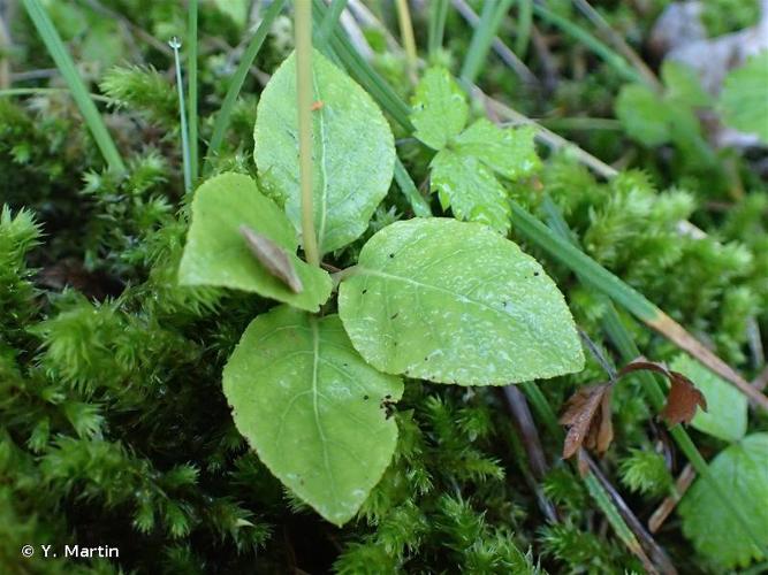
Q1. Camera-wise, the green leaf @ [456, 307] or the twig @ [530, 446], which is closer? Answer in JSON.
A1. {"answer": "green leaf"}

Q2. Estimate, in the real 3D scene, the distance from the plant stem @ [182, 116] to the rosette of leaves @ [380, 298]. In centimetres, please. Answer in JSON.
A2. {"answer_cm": 4.3}

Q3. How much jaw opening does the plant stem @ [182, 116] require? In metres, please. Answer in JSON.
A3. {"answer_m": 0.001}

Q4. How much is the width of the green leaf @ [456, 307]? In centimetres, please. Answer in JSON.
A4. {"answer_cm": 2.1}

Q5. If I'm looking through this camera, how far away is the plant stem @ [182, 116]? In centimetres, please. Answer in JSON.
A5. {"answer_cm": 15.4}

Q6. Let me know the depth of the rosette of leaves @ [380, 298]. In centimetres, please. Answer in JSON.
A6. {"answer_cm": 13.8}

